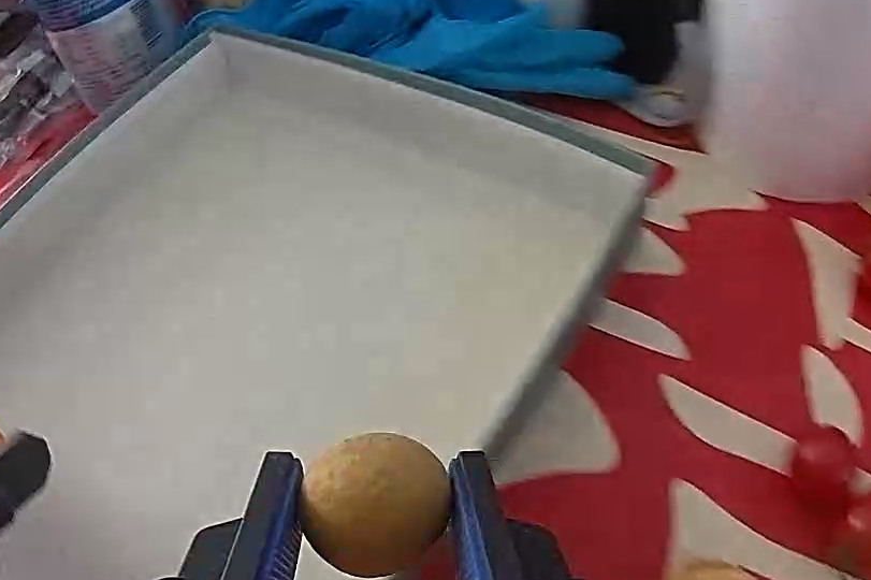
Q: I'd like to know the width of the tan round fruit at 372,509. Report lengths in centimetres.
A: 2.5
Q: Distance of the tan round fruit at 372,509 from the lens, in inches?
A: 4.1
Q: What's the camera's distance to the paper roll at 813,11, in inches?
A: 6.1
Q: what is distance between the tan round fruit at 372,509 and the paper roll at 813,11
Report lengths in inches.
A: 7.4
